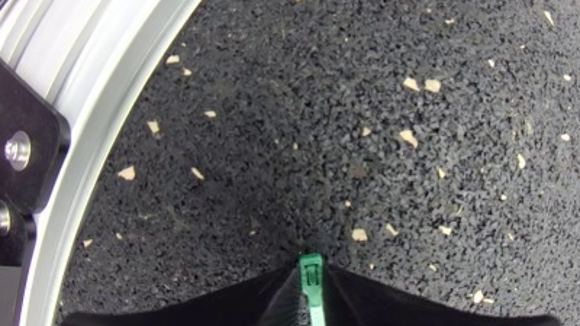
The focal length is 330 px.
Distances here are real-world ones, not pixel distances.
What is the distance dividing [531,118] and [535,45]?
3.6 cm

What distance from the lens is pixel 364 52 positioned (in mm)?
116

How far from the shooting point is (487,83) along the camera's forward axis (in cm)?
11.2

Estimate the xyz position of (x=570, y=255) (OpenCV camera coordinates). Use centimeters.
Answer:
(12.7, 4.0, 10.5)

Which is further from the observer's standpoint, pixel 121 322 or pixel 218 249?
pixel 218 249

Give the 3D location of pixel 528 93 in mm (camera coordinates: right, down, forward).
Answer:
(99, -32, 111)

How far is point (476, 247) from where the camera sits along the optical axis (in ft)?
0.36

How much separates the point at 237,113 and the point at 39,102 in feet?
0.25

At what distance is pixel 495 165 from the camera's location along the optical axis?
11.0 centimetres

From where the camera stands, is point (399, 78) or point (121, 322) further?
point (399, 78)

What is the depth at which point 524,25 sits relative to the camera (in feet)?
0.37

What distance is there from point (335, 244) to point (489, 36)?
107 mm

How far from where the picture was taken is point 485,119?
0.11 metres

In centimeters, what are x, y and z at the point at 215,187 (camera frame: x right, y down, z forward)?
(-2.7, 0.9, 11.7)

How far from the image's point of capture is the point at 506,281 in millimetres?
107

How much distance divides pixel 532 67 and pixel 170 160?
156mm

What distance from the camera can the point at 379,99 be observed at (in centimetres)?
11.5

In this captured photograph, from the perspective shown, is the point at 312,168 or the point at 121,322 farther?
the point at 312,168

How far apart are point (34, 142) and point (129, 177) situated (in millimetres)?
42

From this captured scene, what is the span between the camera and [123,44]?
10.0 cm
